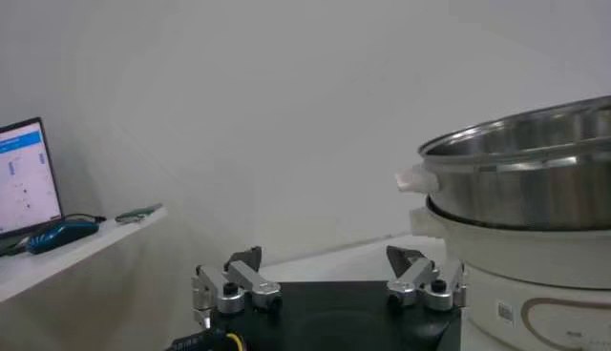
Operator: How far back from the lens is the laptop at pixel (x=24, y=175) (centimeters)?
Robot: 71.0 centimeters
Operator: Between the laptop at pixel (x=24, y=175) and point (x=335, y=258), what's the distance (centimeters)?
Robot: 73.2 centimeters
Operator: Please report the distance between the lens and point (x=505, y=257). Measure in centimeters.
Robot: 30.3 centimeters
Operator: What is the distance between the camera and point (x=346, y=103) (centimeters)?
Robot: 68.0 centimeters
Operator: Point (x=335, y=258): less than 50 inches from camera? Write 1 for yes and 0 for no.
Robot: 1
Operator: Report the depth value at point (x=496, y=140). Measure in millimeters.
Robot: 479 millimeters
